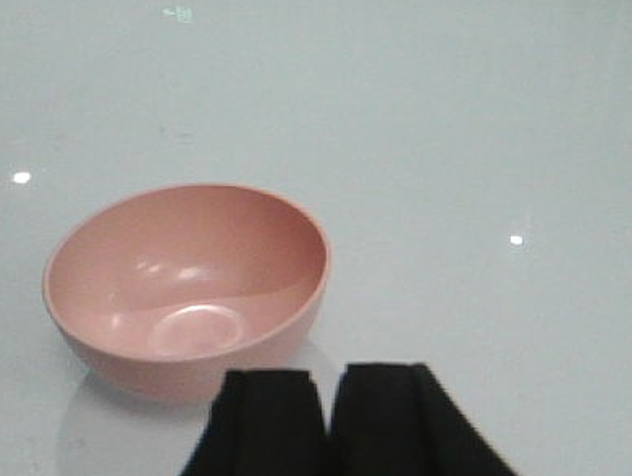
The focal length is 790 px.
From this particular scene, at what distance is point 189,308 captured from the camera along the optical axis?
0.429 m

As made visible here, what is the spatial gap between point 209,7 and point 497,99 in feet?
1.088

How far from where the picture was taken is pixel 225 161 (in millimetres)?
572

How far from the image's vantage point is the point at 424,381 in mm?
107

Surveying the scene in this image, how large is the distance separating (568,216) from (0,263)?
35.5 centimetres

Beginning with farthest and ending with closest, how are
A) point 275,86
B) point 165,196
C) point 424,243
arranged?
point 275,86, point 424,243, point 165,196

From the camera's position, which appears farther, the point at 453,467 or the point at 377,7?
the point at 377,7

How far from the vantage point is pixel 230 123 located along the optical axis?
0.616 meters

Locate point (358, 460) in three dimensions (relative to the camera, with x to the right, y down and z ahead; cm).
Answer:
(0.5, 2.5, 9.0)

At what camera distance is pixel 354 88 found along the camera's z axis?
0.666 metres

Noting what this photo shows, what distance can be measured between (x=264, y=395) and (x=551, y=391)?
32.4cm

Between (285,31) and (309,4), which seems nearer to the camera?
(285,31)

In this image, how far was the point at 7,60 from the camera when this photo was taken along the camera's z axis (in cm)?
70.8

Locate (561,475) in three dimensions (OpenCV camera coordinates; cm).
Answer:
(10.9, 10.4, 35.9)

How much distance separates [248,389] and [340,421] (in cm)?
1.4

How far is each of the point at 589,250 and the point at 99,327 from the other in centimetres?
29.2

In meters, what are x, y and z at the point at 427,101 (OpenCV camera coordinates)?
(0.091, -0.112, 0.648)

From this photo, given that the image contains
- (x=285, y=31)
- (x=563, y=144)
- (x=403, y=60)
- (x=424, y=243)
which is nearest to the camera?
(x=424, y=243)

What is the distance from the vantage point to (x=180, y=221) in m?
0.436

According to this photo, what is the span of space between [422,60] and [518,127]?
0.448 feet

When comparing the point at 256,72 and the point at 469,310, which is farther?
the point at 256,72

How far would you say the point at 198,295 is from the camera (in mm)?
434

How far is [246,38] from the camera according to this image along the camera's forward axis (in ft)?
2.462
